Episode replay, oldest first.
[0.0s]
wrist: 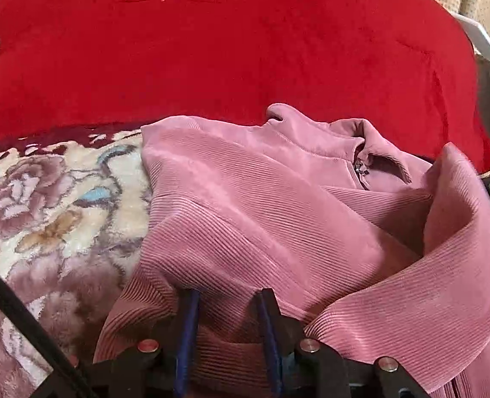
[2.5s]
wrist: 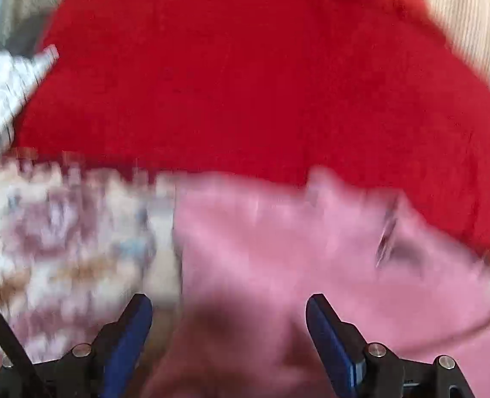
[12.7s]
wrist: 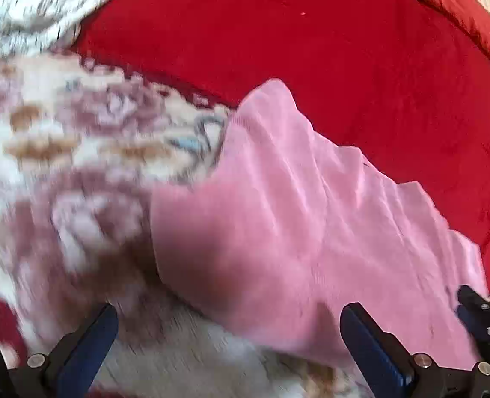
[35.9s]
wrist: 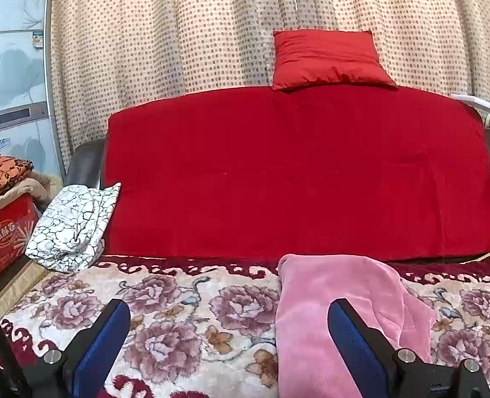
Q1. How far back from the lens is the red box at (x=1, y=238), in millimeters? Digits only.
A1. 513

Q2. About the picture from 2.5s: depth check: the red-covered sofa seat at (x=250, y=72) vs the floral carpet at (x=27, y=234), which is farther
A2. red-covered sofa seat

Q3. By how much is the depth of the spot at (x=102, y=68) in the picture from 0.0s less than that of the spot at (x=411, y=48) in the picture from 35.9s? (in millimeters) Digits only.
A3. 461

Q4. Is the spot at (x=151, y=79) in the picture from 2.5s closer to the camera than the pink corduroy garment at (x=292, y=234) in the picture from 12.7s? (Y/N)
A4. N

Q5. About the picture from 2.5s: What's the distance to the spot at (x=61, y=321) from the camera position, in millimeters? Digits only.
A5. 131

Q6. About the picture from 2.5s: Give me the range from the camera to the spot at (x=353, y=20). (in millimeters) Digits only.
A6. 445

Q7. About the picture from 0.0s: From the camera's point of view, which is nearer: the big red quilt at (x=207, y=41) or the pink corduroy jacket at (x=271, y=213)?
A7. pink corduroy jacket

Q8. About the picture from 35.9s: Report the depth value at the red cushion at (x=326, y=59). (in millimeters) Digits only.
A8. 773

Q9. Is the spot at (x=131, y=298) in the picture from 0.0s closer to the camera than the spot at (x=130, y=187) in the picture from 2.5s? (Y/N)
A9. Y

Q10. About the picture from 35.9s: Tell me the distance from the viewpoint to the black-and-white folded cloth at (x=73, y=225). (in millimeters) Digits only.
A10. 666

